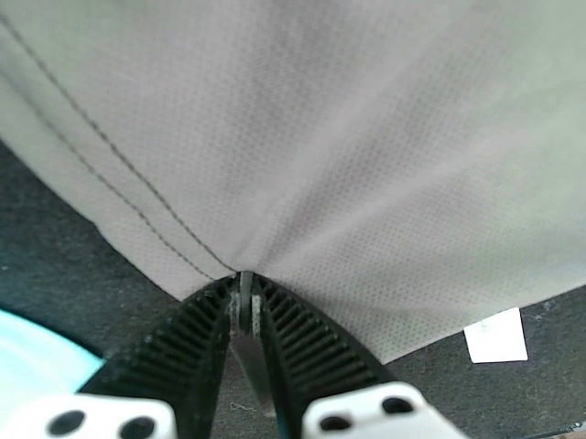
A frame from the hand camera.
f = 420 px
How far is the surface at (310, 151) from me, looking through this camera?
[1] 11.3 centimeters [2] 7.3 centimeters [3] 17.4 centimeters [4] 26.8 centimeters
[1]
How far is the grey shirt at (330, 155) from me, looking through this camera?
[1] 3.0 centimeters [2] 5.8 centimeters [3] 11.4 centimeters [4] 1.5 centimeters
[3]
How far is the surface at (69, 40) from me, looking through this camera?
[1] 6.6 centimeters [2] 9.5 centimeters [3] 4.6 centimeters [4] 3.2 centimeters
[2]
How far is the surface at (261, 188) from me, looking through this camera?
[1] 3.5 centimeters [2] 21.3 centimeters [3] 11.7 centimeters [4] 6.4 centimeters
[3]
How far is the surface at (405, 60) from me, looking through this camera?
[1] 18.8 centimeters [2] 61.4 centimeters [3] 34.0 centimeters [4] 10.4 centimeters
[4]
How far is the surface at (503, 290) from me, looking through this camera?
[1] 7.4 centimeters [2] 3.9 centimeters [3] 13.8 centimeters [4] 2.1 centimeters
[3]
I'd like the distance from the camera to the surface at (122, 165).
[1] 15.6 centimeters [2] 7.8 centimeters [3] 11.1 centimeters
[3]
